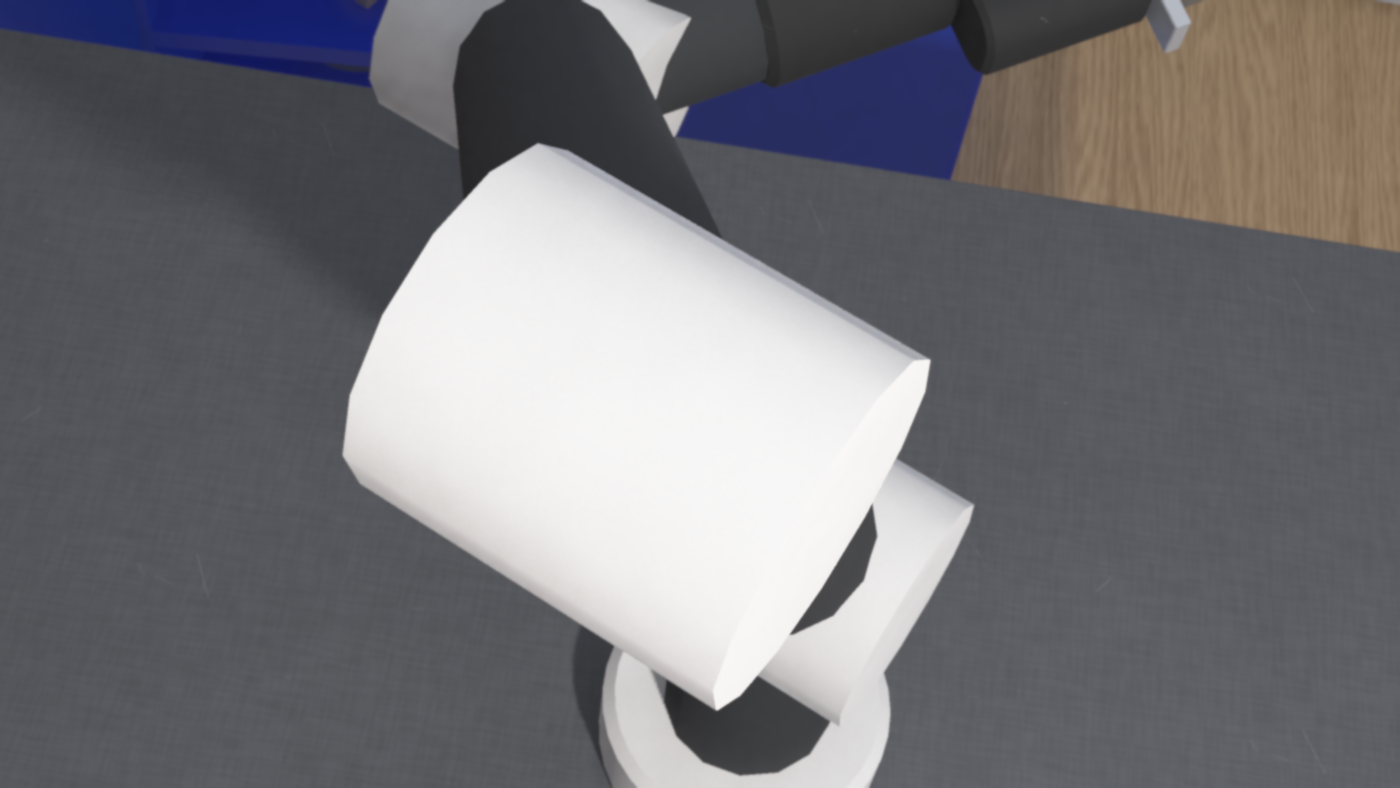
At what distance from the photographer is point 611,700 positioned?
73.0 centimetres

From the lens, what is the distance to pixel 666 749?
721 mm

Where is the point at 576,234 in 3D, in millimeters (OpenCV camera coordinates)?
(-22, -29, 382)

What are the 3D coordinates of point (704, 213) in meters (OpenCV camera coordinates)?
(0.001, -0.041, 0.479)

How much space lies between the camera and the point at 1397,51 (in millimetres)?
1968

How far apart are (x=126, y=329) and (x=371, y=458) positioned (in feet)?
1.537

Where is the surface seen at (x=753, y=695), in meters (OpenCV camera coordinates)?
(0.017, 0.094, 0.663)

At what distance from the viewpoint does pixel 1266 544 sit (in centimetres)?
82.4

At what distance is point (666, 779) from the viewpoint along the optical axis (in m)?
0.715

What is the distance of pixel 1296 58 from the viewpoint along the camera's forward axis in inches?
76.85

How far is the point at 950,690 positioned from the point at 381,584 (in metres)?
0.213

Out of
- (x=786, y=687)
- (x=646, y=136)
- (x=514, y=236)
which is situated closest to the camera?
(x=514, y=236)

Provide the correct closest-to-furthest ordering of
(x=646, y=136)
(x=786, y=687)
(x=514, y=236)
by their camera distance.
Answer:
(x=514, y=236), (x=646, y=136), (x=786, y=687)

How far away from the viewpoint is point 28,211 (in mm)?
855

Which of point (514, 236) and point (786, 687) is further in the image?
point (786, 687)

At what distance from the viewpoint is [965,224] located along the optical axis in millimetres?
893

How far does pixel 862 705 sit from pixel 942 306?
20.1 centimetres

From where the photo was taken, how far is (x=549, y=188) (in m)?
0.390

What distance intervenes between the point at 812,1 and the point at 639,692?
241 millimetres

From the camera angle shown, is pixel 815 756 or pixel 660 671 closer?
pixel 660 671

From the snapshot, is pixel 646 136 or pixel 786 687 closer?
pixel 646 136

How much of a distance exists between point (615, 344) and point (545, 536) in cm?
3.7

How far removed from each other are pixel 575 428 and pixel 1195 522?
50.7cm
